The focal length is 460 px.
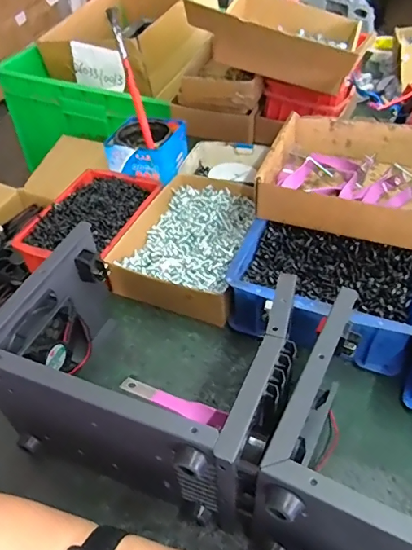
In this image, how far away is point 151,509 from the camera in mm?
396

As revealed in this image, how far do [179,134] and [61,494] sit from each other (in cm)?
51.8

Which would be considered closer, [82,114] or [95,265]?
[95,265]

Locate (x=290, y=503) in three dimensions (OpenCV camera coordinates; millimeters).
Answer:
(52, 142, 277)

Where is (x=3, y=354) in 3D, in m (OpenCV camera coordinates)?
(-0.156, 0.062, 0.350)

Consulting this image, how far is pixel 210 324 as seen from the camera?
55.7 cm

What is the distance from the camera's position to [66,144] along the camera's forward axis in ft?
3.479

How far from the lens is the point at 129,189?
67.0 cm

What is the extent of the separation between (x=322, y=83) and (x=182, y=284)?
43.1 centimetres

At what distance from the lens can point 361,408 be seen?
47.4cm

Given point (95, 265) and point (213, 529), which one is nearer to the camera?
point (213, 529)

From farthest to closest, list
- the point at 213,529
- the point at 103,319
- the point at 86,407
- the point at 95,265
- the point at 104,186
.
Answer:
1. the point at 104,186
2. the point at 103,319
3. the point at 95,265
4. the point at 213,529
5. the point at 86,407

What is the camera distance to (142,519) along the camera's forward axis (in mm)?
393

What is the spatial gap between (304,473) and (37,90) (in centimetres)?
105.0

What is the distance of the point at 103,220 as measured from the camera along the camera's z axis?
0.600 metres

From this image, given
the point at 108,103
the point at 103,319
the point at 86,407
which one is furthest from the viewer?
the point at 108,103

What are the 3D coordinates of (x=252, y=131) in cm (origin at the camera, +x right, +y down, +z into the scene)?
(8.2, -25.6, 85.1)

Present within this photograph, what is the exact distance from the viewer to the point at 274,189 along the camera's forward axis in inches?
21.07

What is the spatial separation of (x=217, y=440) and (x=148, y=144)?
1.555 ft

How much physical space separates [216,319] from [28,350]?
0.224 meters

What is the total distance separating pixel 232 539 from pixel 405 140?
53.1 centimetres

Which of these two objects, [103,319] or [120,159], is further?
[120,159]

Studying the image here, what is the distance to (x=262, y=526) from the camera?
0.341m
